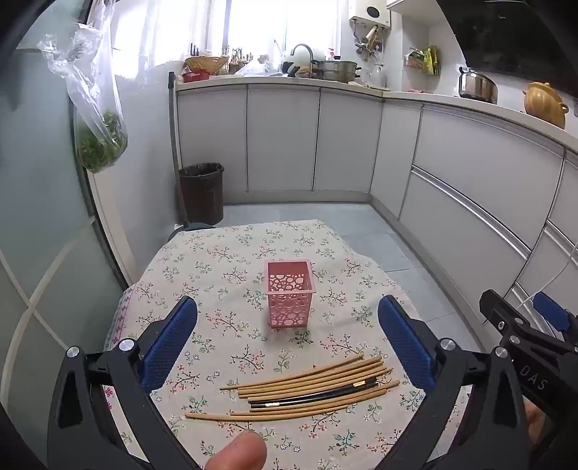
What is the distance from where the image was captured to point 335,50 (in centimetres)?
130.2

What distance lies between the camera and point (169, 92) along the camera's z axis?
60.1 cm

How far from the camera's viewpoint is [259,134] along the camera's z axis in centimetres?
115.1

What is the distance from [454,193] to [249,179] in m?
1.090

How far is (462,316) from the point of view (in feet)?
2.154

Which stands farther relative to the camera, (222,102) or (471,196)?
(222,102)

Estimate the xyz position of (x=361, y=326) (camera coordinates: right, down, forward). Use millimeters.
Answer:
(136, 169, 381)

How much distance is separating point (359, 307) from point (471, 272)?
1.886 feet

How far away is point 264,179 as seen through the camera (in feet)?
4.298

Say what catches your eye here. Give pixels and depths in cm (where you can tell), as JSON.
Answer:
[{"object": "window", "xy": [252, 28]}, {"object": "empty pink holder", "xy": [289, 293], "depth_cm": 32.4}, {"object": "chopsticks", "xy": [307, 392], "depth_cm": 27.3}, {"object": "floral tablecloth", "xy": [216, 260], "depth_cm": 51.6}]

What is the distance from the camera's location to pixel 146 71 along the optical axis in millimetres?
568

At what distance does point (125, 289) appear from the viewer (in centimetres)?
45.1

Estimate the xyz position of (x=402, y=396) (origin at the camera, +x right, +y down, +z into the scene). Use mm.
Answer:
(183, 255, 252)

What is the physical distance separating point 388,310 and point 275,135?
1.235m

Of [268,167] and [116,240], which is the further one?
[268,167]

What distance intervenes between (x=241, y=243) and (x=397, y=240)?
35.34 inches

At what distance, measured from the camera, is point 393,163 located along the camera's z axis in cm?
110.8
